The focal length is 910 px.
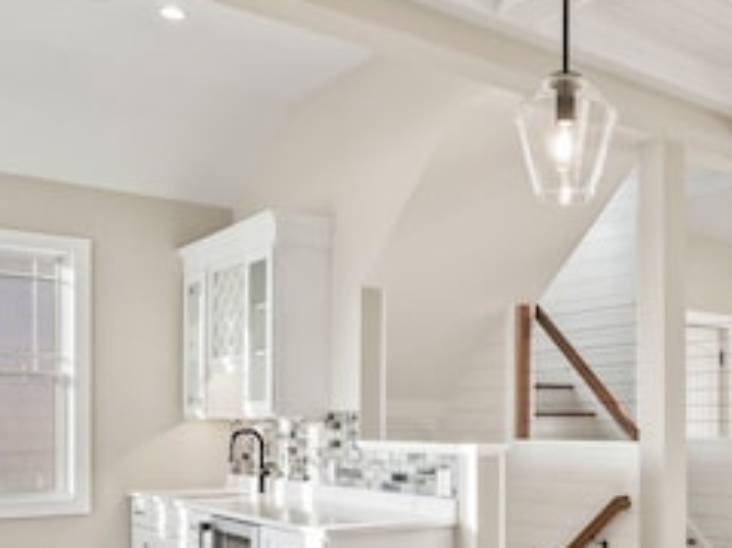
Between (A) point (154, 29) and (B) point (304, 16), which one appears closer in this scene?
(B) point (304, 16)

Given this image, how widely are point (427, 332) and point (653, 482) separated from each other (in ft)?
7.24

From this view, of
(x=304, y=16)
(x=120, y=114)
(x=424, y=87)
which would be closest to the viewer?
(x=304, y=16)

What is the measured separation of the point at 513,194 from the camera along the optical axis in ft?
17.0

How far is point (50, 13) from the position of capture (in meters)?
4.66

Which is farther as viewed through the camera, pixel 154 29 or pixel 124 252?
pixel 124 252

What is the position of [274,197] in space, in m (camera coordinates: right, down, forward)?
(-0.49, -0.43, 5.97)

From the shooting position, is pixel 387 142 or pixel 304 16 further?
pixel 387 142

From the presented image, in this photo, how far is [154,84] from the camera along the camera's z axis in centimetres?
537

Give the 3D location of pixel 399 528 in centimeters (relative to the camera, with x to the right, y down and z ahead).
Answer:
(16, 114, 404)

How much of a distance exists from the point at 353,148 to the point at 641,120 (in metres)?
1.79

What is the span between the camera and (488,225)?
529 centimetres

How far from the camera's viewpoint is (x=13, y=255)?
19.6 feet

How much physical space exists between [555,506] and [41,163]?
11.5 ft

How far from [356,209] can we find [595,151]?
3.14m

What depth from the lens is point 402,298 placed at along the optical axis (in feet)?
17.6

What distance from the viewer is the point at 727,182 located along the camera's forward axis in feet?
19.0

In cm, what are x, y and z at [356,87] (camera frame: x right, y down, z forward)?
(0, -93, 502)

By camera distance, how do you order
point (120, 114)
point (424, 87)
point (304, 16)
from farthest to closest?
point (120, 114) → point (424, 87) → point (304, 16)

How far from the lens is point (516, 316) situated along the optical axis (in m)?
5.97

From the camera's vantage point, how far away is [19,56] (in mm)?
5077

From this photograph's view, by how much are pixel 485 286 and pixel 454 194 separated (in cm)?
94

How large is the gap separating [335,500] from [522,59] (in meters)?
2.72
